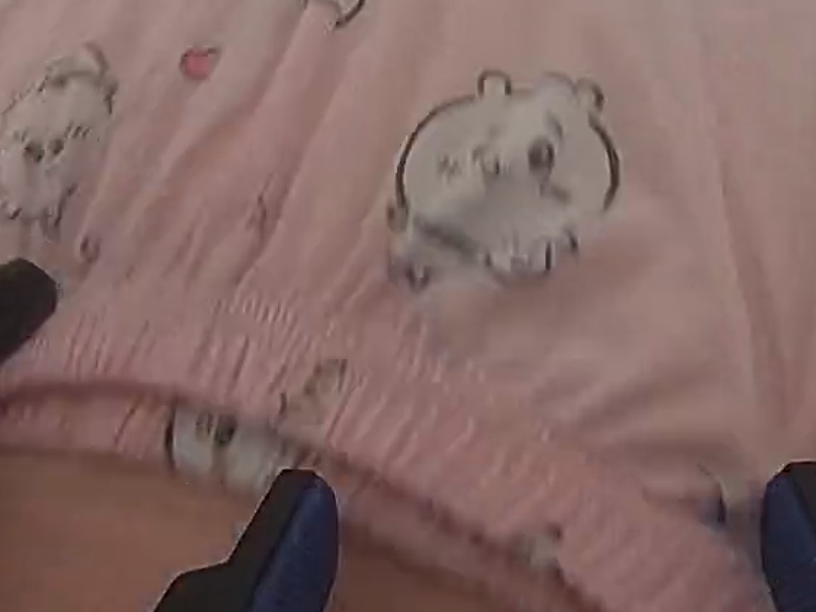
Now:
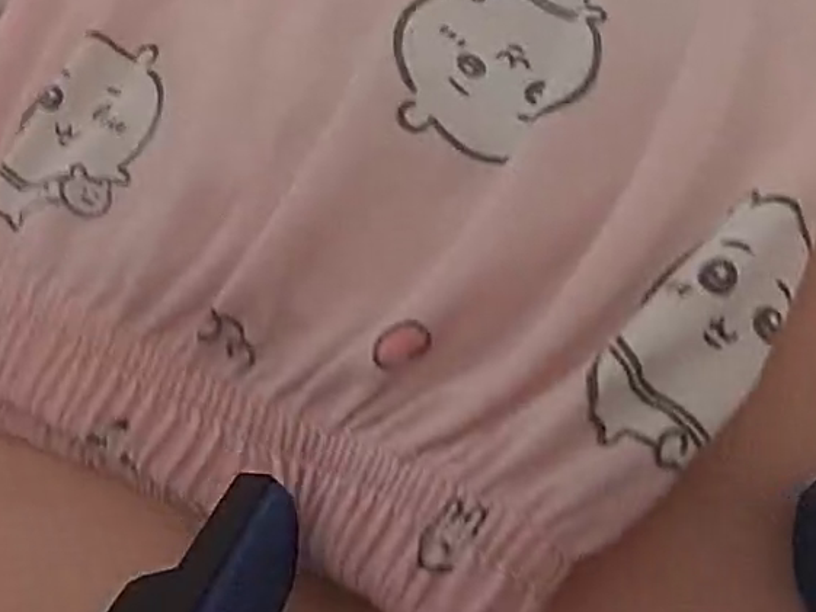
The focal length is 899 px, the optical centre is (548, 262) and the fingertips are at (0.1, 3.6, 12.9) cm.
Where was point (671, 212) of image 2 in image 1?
out of view
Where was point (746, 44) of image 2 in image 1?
out of view
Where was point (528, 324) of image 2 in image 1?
out of view
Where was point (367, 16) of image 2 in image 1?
[814, 100]
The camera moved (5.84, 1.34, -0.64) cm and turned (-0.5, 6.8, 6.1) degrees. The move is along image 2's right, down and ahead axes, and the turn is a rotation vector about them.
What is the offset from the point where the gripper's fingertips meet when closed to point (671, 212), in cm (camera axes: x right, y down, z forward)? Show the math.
Same point in image 1: out of view, so can't triangulate
Depth ≈ 13.6 cm
Right of the camera = (x − centre x) × depth ÷ focal length = (671 − 548) × 13.6 ÷ 899 = 1.9 cm
Down from the camera = (y − centre y) × depth ÷ focal length = (212 − 262) × 13.6 ÷ 899 = -0.8 cm
Offset = (right, down, depth) − fingertips = (1.9, -0.8, 13.6) − (0.1, 3.6, 12.9) = (1.8, -4.4, 0.7) cm
Between the fingers? no
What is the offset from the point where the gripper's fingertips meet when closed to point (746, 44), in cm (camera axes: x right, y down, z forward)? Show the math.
Same point in image 1: out of view, so can't triangulate
Depth ≈ 14.9 cm
Right of the camera ≈ 3.4 cm
Down from the camera ≈ -3.8 cm
Offset = (right, down, depth) − fingertips = (3.4, -3.8, 14.9) − (0.1, 3.6, 12.9) = (3.3, -7.4, 2.0) cm
Between the fingers? no
